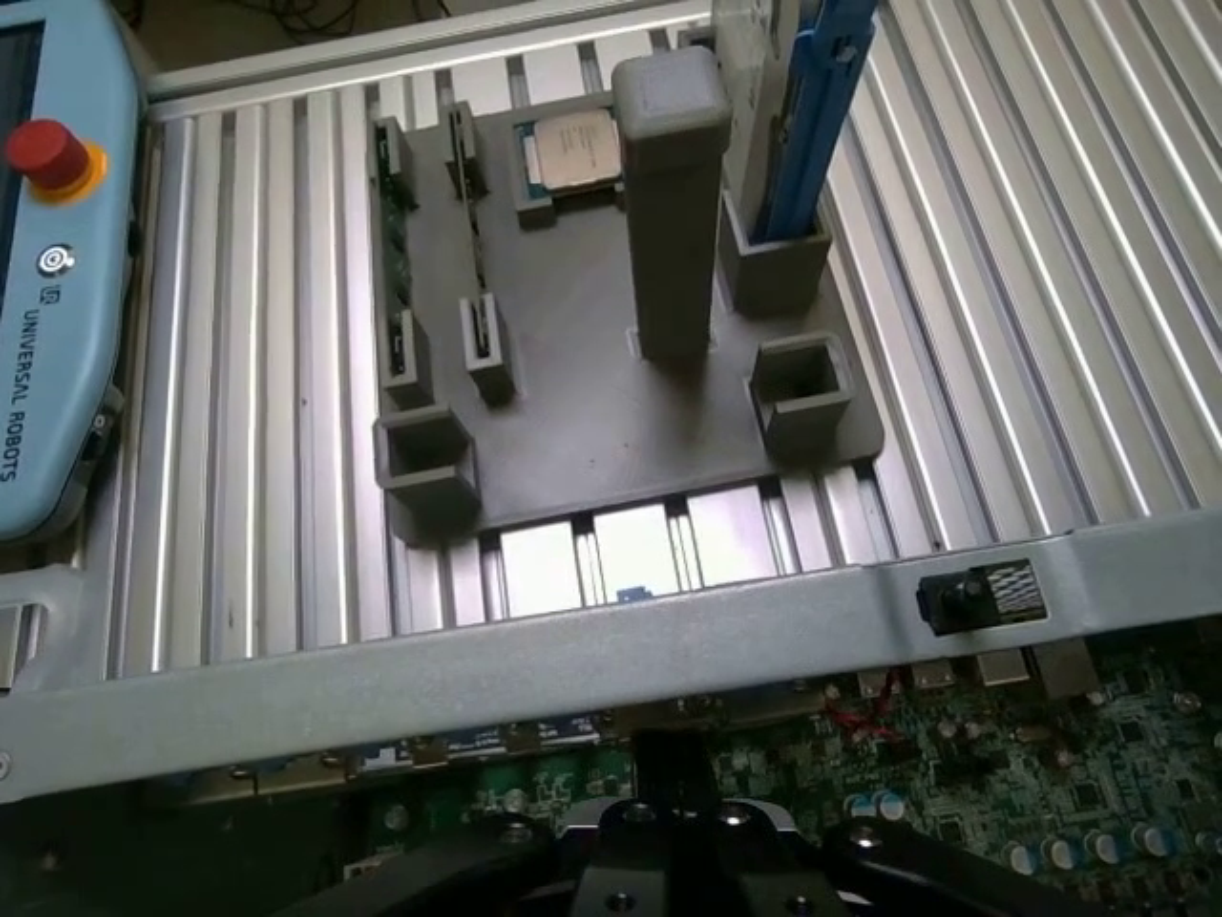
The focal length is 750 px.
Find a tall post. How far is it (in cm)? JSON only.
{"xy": [673, 191], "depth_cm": 22.8}
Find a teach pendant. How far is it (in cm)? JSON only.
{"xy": [48, 287], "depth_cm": 32.8}
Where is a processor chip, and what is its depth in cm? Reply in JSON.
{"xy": [575, 151], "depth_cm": 35.7}
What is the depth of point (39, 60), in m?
0.38
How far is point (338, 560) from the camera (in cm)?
31.4
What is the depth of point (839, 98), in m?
0.24
